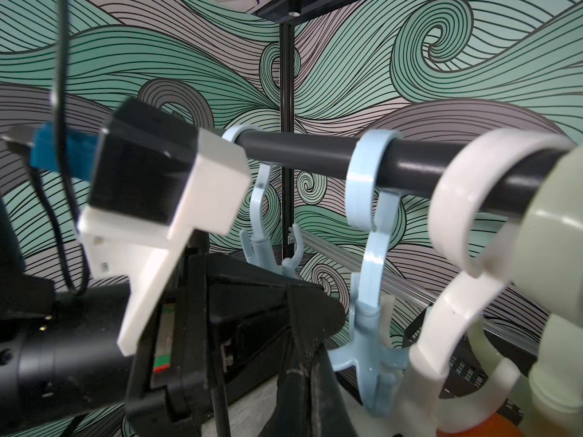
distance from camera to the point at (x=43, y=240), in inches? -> Roughly 19.2 inches
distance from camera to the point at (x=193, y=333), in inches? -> Roughly 4.4 inches
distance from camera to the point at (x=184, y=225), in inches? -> Roughly 3.7 inches
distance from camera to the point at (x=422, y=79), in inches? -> Roughly 17.5 inches
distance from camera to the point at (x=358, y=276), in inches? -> Roughly 5.2 inches
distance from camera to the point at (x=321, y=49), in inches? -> Roughly 24.3 inches
